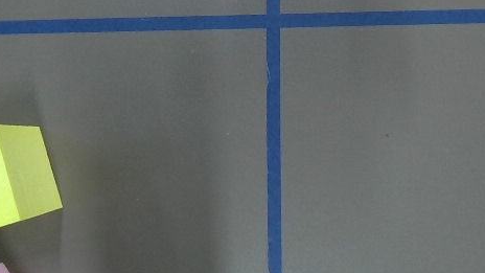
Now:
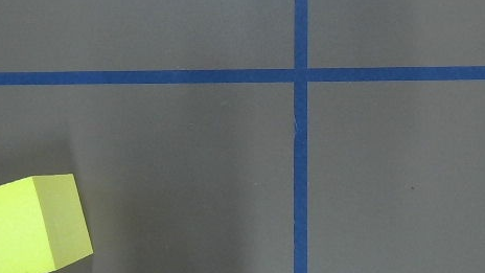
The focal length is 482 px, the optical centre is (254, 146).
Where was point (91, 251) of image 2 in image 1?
[60, 205]
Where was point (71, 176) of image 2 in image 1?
[37, 128]
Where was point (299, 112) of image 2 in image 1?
[272, 59]
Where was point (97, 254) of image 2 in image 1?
[67, 209]
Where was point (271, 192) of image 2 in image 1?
[244, 142]
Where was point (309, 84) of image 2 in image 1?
[282, 30]
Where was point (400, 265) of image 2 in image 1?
[375, 213]
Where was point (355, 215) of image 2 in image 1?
[329, 164]
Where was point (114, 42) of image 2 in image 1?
out of view
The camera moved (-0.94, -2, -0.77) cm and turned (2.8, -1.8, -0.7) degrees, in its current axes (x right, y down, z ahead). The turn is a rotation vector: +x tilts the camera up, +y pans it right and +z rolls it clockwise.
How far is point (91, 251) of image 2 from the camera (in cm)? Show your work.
Same point in image 1: (60, 205)
Lens distortion: small
Corrected for the turn = (60, 205) rotated by (-2.8, 1.8, 0.7) degrees = (75, 226)
Parallax in y = 226 − 251 = -25 px
Pixels from centre = 226 − 146 = 80 px
Depth = (focal length × move down − pixels from centre × move ahead) / parallax = (482 × (-2) − 80 × (-0.77)) / (-25) = (-964 − (-61.6)) / (-25) = -902.4 / (-25) = 36.1 cm
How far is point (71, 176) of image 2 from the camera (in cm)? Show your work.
Same point in image 1: (37, 128)
Lens distortion: small
Corrected for the turn = (37, 128) rotated by (-2.8, 1.8, 0.7) degrees = (55, 149)
Parallax in y = 149 − 176 = -27 px
Pixels from centre = 149 − 146 = 3 px
Depth = (focal length × move down − pixels from centre × move ahead) / parallax = (482 × (-2) − 3 × (-0.77)) / (-27) = (-964 − (-2.31)) / (-27) = -961.69 / (-27) = 35.6 cm
